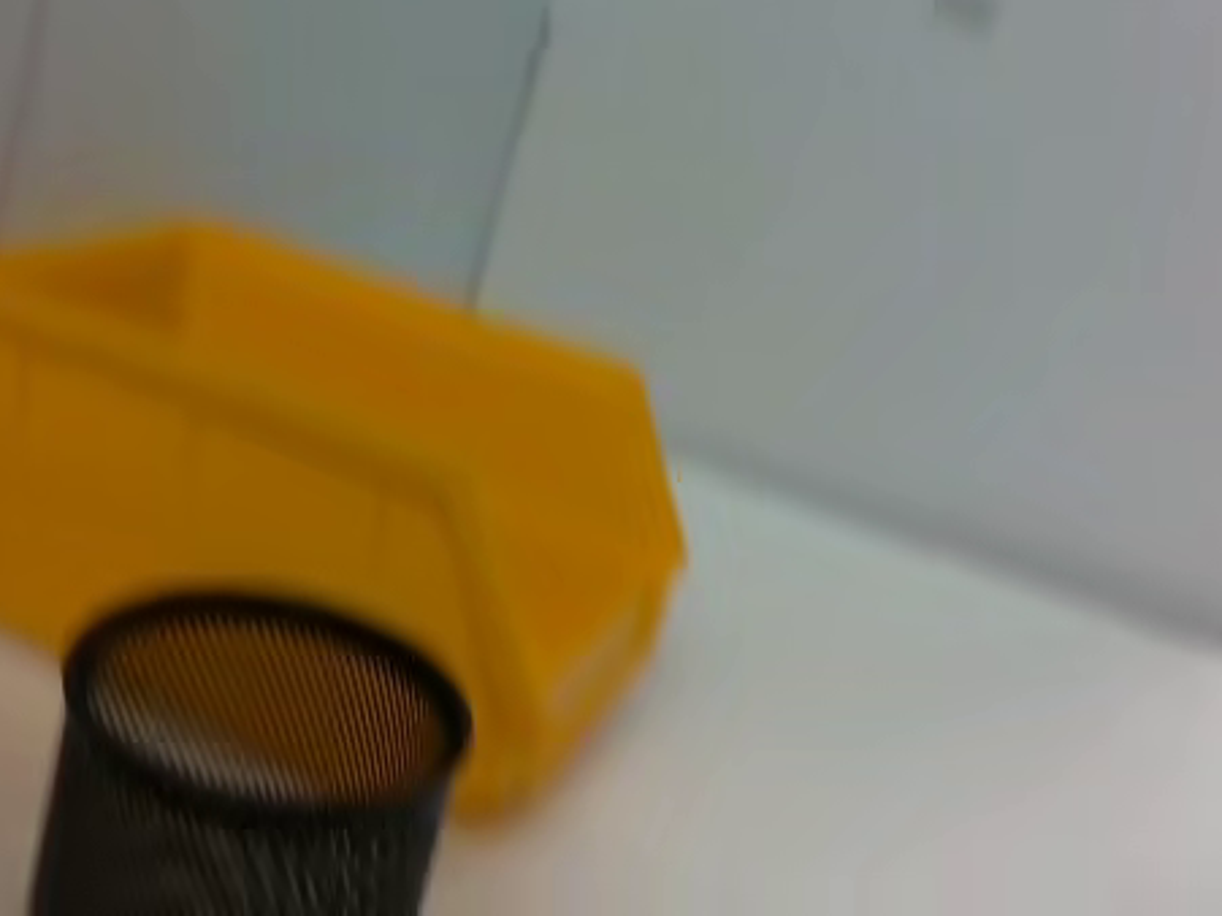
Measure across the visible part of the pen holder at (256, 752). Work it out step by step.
True span ≈ 7.8 cm
Edge pixels: (58, 754), (464, 754)
Span in pixels = 464 - 58 = 406 px
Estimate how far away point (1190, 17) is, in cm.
73.4
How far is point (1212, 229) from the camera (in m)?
0.745
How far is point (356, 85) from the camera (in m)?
0.699
